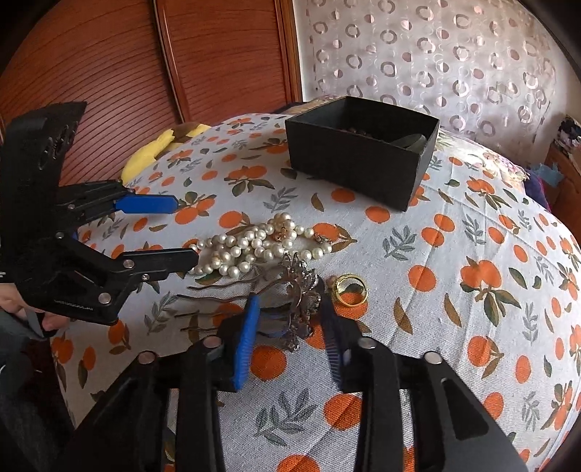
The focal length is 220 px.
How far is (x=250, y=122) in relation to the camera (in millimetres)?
364

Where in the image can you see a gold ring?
(350,286)

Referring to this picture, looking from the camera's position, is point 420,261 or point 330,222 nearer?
point 420,261

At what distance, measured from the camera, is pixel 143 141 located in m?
0.662

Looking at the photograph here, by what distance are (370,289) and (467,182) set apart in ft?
0.642

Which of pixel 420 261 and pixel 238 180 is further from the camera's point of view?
pixel 238 180

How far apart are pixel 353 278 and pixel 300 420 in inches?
3.63

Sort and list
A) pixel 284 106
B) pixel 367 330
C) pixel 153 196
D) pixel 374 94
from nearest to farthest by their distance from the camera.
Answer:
1. pixel 367 330
2. pixel 153 196
3. pixel 284 106
4. pixel 374 94

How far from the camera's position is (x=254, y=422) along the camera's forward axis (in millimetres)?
89

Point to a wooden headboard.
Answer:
(163, 65)

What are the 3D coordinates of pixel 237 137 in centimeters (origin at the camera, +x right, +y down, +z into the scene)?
(-8.2, -16.9, 31.7)

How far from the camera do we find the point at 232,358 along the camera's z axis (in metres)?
0.067

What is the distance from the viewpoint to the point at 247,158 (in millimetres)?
262

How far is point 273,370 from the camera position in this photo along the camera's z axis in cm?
10.8

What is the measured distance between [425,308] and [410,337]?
0.073 ft

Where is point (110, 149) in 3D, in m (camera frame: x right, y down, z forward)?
(-0.646, -0.345, 0.558)

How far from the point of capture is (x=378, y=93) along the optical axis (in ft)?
5.126

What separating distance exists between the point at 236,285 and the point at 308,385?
0.079 m

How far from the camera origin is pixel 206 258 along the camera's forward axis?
0.530 feet
